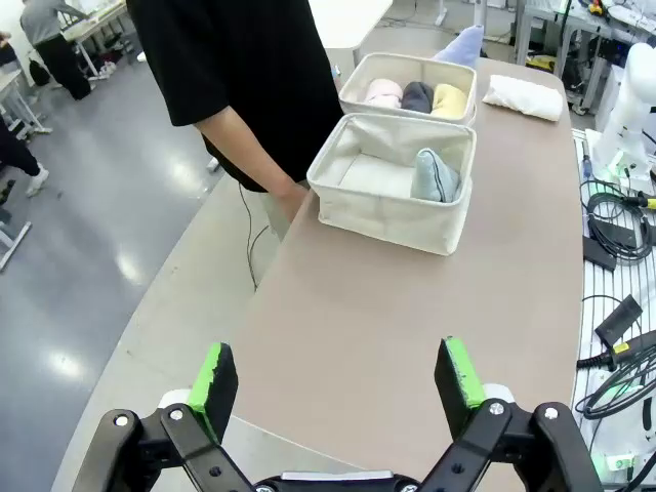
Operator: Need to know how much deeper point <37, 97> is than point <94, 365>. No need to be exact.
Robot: ~2.2 m
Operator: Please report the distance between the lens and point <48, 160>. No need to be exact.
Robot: ~2.7 m
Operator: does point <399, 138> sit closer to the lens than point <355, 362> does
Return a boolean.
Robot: False
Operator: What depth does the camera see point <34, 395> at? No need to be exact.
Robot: ~1.5 m
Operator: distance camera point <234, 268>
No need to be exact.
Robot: ~1.8 m
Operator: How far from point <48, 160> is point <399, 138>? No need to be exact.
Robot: ~3.5 m
